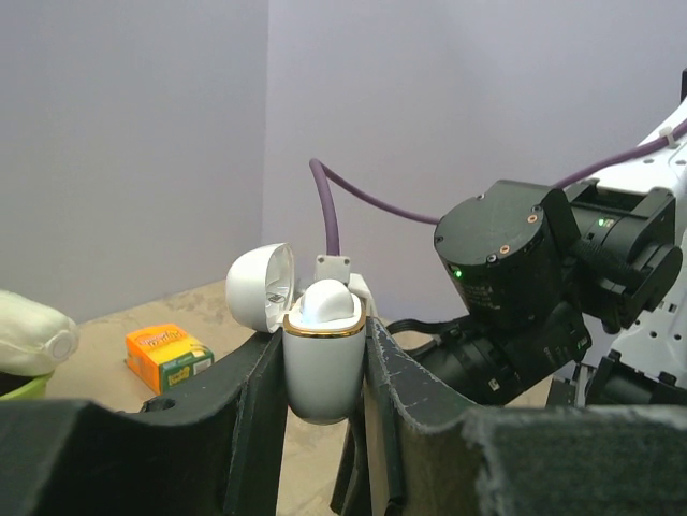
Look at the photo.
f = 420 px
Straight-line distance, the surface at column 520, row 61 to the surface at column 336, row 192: 423 millimeters.
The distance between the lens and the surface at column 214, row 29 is 800 millimeters.
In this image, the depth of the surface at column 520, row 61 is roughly 673 millimeters.
